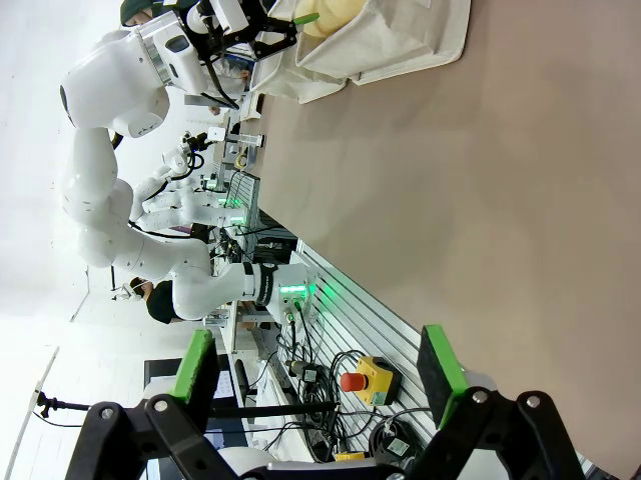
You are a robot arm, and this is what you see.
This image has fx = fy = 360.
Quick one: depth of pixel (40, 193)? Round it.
Approximately 4.30 m
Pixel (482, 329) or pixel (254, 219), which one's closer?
Pixel (482, 329)
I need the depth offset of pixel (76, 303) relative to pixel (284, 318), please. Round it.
Approximately 3.55 m
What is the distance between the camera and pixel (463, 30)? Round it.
Approximately 0.34 m
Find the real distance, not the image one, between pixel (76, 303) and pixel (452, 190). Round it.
Approximately 5.81 m
